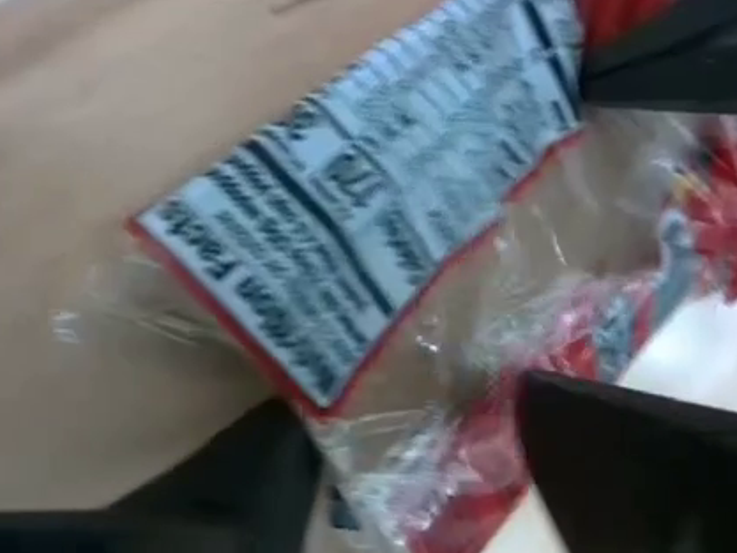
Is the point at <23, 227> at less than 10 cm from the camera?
Yep.
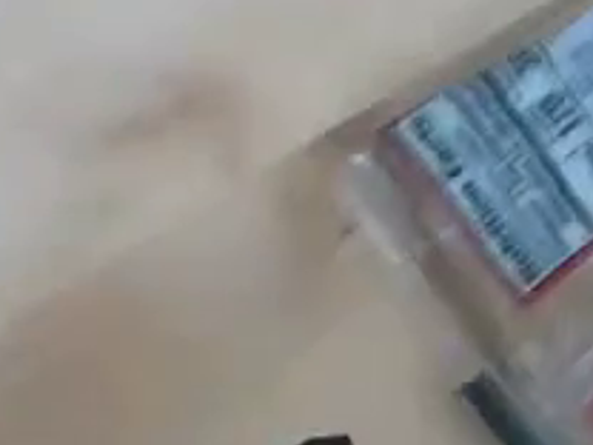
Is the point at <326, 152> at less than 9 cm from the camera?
Nope.
